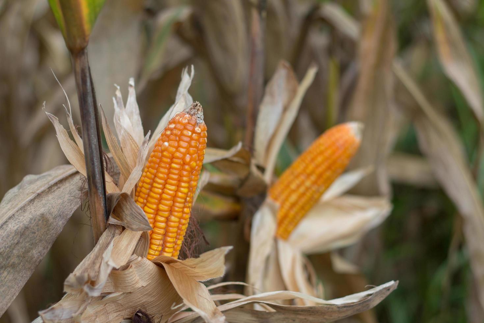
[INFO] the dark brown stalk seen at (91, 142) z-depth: 46.0 cm
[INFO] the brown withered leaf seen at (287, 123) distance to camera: 69.4 cm
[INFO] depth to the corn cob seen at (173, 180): 50.1 cm
